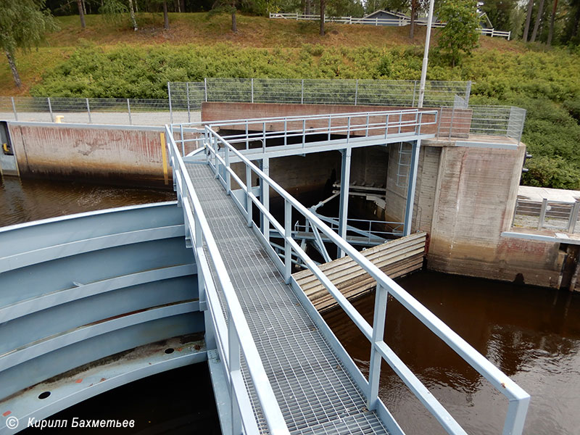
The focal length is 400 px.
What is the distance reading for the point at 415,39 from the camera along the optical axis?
113ft

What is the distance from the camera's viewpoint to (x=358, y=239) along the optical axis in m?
14.9

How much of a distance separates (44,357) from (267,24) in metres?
36.5

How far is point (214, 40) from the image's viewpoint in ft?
113

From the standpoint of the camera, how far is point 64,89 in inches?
1030

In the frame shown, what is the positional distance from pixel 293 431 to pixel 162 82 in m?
26.6

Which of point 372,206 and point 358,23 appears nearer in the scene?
point 372,206

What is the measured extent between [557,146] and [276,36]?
962 inches

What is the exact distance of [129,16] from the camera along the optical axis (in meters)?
39.0

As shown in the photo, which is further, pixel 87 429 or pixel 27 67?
pixel 27 67

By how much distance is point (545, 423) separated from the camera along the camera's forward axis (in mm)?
8438

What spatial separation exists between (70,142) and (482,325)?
61.4 ft

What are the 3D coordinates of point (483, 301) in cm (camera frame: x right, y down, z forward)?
(620, 268, 1292)

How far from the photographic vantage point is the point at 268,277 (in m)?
5.17

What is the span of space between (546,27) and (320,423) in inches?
2031

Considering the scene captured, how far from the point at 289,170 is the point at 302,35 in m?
20.8

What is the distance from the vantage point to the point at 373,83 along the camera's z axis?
62.5ft

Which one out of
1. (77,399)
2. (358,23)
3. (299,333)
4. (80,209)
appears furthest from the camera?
(358,23)

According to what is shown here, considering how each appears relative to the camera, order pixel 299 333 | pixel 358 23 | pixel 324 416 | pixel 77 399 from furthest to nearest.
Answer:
1. pixel 358 23
2. pixel 77 399
3. pixel 299 333
4. pixel 324 416

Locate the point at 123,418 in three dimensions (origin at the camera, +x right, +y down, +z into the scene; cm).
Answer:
(-312, 377, 757)

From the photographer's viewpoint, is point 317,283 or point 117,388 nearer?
point 117,388

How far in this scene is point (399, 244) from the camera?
1384 centimetres

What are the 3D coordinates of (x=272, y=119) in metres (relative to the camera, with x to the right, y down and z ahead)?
(-0.49, -2.81, 11.63)
